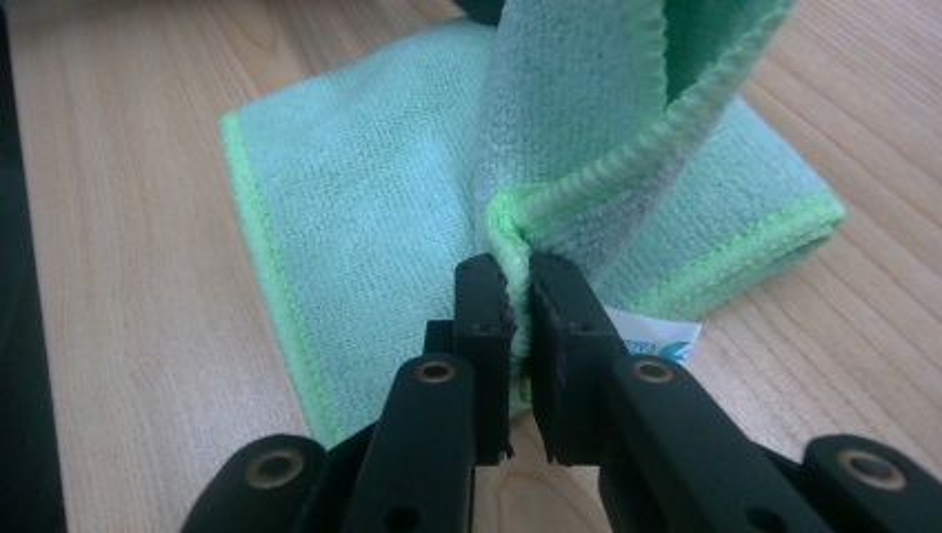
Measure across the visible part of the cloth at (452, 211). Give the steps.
Physical span ≈ 12.7 cm
Endpoints: (261, 279), (746, 107)
Span in the image = sqrt((746 - 261)^2 + (279 - 107)^2) = 515 px
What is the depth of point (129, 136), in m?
0.174
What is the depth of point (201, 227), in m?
0.151
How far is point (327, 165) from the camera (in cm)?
14.4
